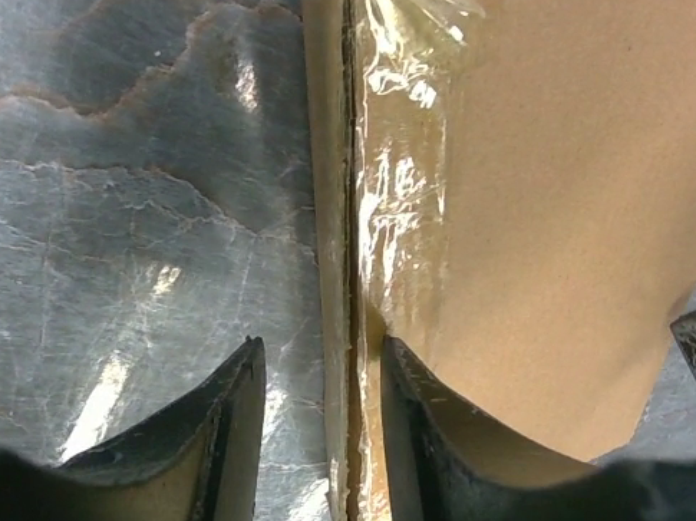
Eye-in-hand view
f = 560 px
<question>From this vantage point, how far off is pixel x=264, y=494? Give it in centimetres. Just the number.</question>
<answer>21.9</answer>
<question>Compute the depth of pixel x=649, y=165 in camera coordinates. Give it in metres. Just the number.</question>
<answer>0.161</answer>
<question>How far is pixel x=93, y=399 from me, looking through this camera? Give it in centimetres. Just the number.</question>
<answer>16.5</answer>
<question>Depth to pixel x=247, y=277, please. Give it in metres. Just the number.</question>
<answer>0.164</answer>
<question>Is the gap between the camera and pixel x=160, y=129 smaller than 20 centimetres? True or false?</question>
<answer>true</answer>
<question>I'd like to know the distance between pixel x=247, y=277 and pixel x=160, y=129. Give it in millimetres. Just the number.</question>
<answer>50</answer>
